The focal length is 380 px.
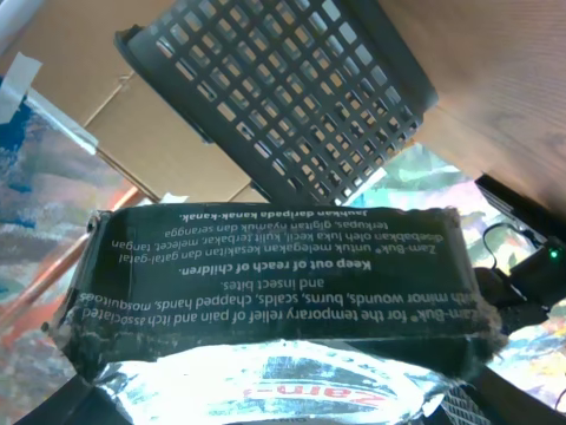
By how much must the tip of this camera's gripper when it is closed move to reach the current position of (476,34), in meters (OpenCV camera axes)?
(0.178, -0.192, 0.252)

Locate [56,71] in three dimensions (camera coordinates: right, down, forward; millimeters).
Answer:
(-504, -313, 815)

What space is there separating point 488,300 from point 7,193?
106.8 cm

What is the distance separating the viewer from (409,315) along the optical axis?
0.204 ft

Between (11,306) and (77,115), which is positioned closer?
(77,115)

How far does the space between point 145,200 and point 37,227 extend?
0.307 m

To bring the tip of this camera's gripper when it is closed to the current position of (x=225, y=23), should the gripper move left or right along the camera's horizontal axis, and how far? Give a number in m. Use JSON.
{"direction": "left", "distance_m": 0.063}

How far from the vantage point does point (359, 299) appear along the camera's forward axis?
0.206ft

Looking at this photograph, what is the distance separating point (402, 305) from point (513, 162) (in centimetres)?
52.3

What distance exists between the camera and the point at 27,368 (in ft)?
4.010

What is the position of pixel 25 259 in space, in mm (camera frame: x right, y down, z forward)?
(-720, 130, 1024)

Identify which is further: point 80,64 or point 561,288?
point 80,64

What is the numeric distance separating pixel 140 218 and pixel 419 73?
54.4 cm

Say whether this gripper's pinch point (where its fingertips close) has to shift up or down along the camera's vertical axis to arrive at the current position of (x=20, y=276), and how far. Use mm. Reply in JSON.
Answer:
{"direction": "down", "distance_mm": 150}

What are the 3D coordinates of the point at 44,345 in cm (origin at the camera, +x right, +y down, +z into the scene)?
(-76.6, 42.6, 118.0)

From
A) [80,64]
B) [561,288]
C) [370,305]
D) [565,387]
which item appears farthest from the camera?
[565,387]

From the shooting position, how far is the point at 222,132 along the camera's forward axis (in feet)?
1.633

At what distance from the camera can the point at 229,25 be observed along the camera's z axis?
0.456 metres

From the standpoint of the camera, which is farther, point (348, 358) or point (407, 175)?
point (407, 175)

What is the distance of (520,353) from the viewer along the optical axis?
1.525m

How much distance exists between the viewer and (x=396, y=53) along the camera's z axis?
511 millimetres

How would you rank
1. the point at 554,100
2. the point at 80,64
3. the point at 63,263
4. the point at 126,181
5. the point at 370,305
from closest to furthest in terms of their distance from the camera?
the point at 370,305 → the point at 554,100 → the point at 80,64 → the point at 126,181 → the point at 63,263

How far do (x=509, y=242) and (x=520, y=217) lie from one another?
62.5cm

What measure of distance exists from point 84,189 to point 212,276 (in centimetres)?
102.0

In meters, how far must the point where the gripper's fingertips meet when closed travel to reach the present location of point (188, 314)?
0.041

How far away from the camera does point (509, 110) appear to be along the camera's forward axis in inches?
15.84

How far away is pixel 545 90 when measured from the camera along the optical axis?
0.320 meters
